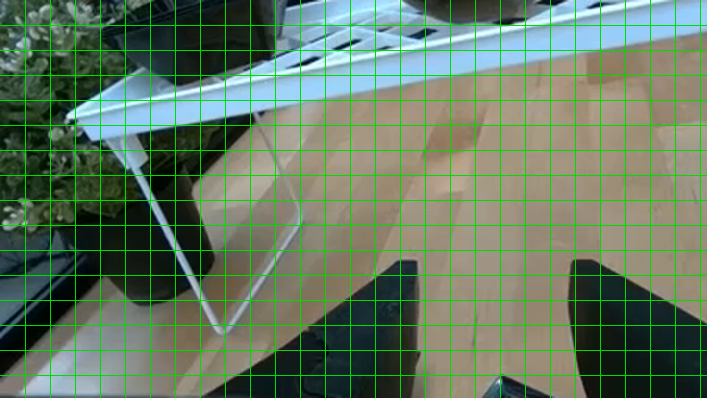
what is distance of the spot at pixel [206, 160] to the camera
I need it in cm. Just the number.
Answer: 63
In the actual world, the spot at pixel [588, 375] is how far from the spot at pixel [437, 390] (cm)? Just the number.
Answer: 20
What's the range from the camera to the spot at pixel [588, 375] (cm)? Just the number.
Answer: 9
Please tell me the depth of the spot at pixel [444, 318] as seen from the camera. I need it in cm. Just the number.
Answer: 32
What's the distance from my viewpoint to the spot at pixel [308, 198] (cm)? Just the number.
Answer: 49
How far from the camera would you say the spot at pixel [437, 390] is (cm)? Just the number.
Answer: 28
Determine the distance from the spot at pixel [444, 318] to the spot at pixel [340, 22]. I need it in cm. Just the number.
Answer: 18
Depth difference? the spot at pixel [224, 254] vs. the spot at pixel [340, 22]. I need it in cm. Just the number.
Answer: 12
